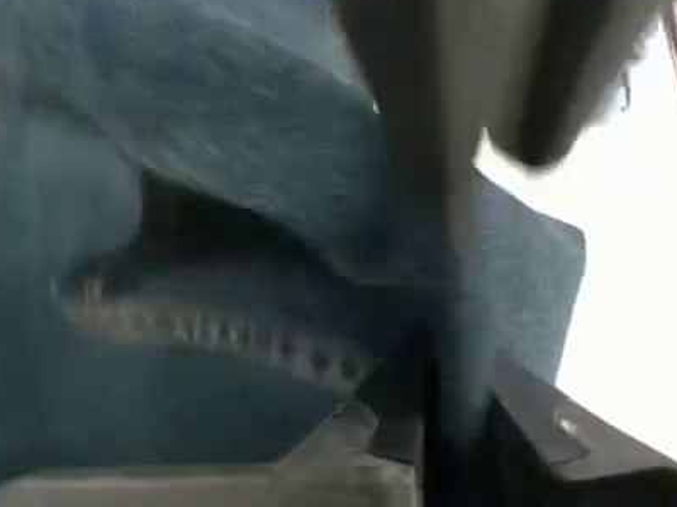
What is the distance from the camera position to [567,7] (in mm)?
61

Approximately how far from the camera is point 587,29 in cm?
6.1

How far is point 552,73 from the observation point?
0.069 metres

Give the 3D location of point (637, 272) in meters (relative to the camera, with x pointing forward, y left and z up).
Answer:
(0.408, -0.234, -0.014)

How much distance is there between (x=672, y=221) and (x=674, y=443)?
7.17 inches

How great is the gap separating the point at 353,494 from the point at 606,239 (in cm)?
42.5

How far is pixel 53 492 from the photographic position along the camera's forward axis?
37 millimetres

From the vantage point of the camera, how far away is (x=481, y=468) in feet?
0.259

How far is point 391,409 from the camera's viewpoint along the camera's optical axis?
0.071 m

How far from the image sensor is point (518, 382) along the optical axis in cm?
7.7

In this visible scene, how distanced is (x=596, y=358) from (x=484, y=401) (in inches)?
13.38

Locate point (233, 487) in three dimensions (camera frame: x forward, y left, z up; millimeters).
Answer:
(36, 7, -15)

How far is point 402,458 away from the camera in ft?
0.193

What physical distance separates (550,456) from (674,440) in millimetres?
406

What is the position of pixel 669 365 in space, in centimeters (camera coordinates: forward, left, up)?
(39.4, -25.3, -8.6)

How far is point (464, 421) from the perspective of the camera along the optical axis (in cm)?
8.6

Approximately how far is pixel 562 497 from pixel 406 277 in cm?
5.9
